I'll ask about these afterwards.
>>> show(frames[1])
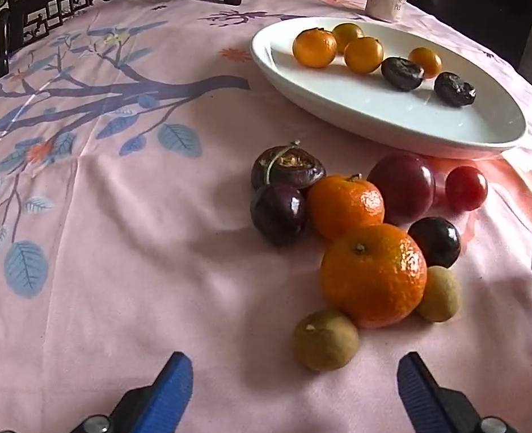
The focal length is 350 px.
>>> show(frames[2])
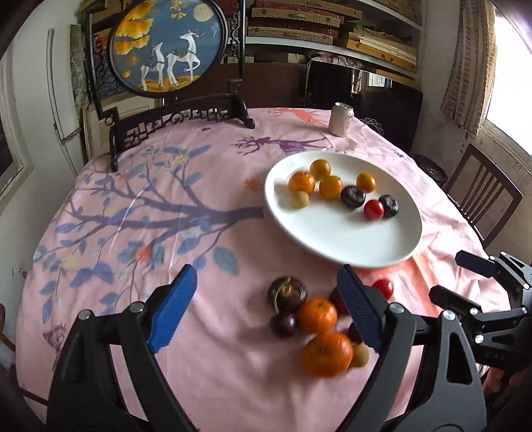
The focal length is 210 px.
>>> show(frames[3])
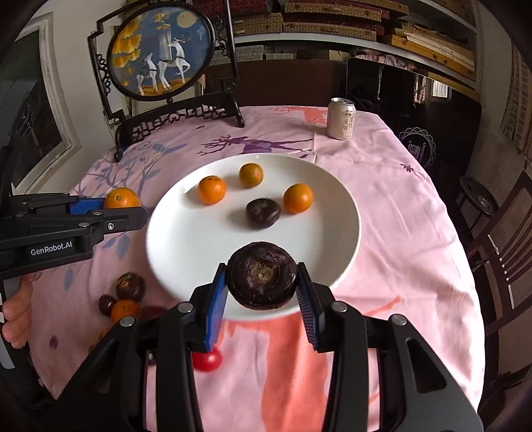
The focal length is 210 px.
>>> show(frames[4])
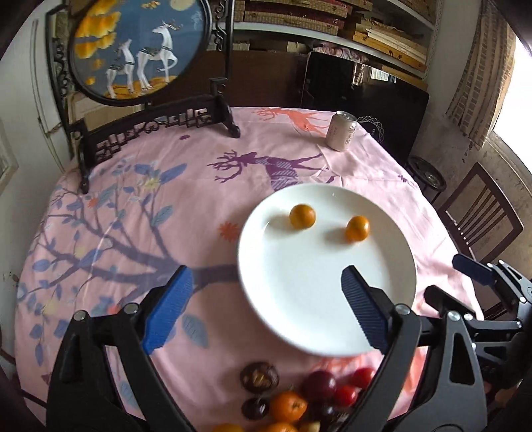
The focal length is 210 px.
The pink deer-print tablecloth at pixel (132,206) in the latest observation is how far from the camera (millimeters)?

Roughly 291 mm

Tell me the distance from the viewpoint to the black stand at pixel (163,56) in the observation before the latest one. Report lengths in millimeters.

Roughly 366 mm

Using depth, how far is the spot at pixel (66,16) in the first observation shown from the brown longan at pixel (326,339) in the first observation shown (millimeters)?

Roughly 580 mm

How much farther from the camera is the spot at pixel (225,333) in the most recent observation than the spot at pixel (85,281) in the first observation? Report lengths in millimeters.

45 mm

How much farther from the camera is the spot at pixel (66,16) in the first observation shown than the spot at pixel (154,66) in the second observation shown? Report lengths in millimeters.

83 mm

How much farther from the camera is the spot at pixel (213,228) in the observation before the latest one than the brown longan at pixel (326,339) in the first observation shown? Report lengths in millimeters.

136 mm

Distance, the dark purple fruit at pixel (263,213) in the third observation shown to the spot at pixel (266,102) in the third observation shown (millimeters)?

Roughly 1058 mm

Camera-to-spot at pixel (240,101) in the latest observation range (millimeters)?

Roughly 1010 mm

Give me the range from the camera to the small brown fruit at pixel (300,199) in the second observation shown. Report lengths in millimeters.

Roughly 282 mm

